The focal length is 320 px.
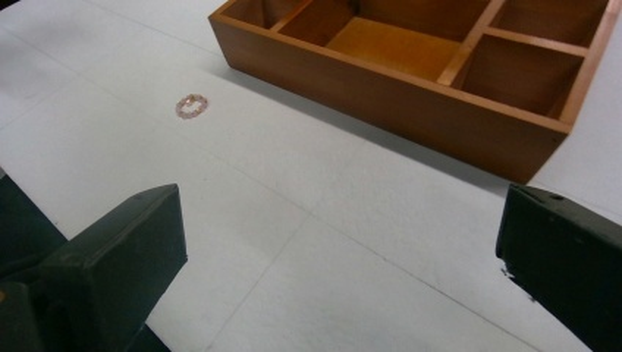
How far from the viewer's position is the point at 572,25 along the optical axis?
0.222 metres

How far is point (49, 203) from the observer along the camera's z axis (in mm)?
244

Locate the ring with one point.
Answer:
(192, 106)

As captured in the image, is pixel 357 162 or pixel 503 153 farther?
pixel 357 162

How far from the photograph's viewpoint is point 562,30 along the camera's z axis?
227 millimetres

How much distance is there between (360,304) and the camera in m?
0.174

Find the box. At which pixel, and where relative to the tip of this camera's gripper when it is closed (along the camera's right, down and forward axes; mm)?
[410,88], offset (50, -58, 77)

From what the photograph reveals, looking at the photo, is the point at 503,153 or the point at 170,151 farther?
the point at 170,151

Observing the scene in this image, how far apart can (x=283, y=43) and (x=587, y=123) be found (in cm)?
21.6

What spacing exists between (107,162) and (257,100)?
5.20 inches

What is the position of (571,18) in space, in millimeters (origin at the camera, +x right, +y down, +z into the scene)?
(181, -109, 220)

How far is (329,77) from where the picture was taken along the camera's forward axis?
22.5cm

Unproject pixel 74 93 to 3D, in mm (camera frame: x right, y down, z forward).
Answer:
(-236, -82, 316)

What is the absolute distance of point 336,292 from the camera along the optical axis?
0.178m

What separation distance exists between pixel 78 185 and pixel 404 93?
25.3cm

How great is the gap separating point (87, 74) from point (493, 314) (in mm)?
408

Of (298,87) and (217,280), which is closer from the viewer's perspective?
(217,280)

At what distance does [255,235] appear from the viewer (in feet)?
0.672

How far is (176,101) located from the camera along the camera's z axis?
0.941 feet
